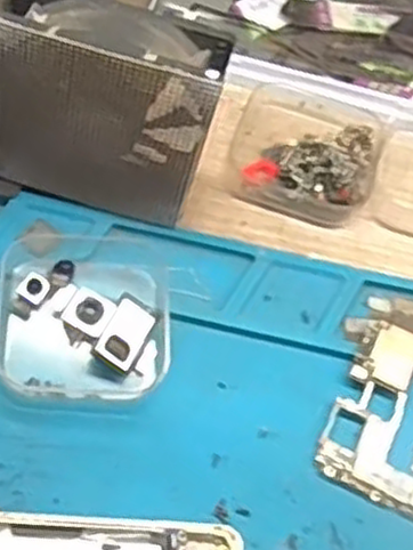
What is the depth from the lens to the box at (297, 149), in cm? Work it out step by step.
Edges: (234, 135), (375, 181)
Real size across the view ≈ 6.6 cm
Apparent size = √((375 - 234)² + (181 - 135)²) = 148 px
Focal length ≈ 820 px
Distance from the camera = focal length · real size / apparent size = 820 · 6.6 / 148 = 36.6 cm
